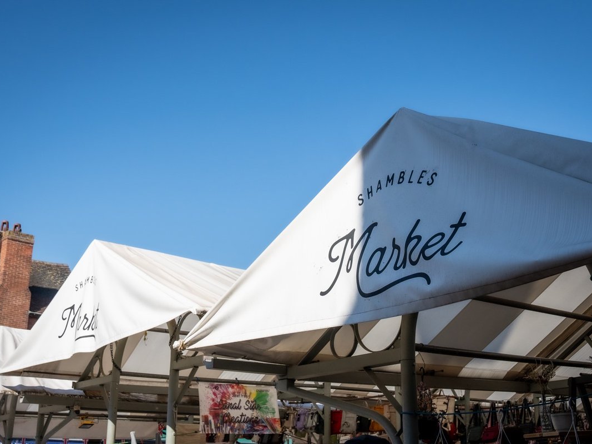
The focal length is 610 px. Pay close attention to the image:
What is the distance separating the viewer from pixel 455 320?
549 centimetres

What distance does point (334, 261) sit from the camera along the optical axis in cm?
344

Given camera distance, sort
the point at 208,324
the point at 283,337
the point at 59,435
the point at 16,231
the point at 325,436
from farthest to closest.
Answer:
the point at 16,231, the point at 59,435, the point at 325,436, the point at 283,337, the point at 208,324

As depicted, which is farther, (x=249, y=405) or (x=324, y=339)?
(x=249, y=405)

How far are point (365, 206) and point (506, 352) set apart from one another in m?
3.73

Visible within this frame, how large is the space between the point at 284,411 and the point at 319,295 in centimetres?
786

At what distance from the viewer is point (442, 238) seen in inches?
113

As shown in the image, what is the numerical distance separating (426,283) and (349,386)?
29.8ft

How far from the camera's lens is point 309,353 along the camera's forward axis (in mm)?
5265

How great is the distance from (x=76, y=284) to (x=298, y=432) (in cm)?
492

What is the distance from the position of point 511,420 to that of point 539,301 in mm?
1457

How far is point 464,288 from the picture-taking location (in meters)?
2.65

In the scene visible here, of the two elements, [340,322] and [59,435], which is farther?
[59,435]

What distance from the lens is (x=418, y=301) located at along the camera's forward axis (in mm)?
2832

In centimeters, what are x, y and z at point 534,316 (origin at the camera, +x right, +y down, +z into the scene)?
(235, 93, 596)

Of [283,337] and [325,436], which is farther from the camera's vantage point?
[325,436]

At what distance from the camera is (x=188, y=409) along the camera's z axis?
1097 centimetres

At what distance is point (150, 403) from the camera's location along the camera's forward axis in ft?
32.8

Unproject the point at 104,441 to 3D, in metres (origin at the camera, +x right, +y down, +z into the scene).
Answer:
(-6.00, 6.88, 19.11)

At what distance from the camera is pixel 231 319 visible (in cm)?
396

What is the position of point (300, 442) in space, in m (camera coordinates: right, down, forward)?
(0.09, 3.94, 10.85)

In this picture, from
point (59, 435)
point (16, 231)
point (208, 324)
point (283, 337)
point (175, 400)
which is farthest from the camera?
point (16, 231)

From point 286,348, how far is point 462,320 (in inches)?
65.3
